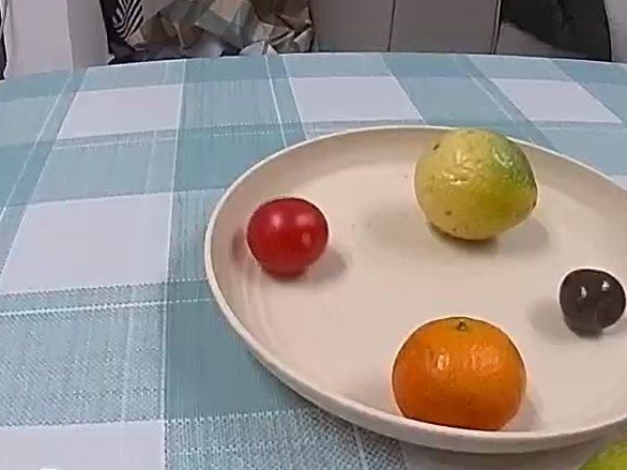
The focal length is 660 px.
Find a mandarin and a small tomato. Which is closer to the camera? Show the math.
Mandarin: at (459, 373), depth ≈ 18.3 cm
Small tomato: at (288, 236), depth ≈ 24.4 cm
Comparison: 18.3 < 24.4
Closer to the camera: mandarin
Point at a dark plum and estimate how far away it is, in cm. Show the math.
Location: (593, 300)
Edge pixels: (592, 269), (592, 336)
Span in the image = 336 − 269 = 67 px
True span ≈ 2.6 cm
Distance = focal length × true span / span in the image = 660 × 2.6 / 67 = 25.6 cm
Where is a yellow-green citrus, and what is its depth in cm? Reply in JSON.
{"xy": [475, 182], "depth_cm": 26.0}
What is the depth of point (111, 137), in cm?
36.4
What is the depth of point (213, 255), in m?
0.232
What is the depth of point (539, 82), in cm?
47.8
